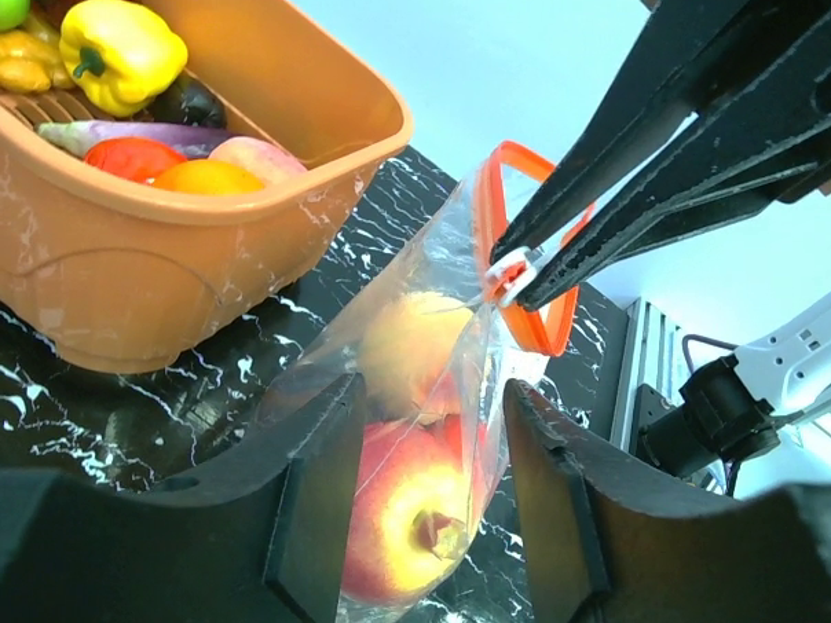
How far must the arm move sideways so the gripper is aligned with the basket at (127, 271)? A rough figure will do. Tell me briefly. Roughly 6 inches to the left.
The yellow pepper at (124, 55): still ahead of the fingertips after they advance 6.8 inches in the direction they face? Yes.
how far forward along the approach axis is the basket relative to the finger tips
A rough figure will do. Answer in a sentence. That'd be 4 inches.
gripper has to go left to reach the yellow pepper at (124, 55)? Yes.
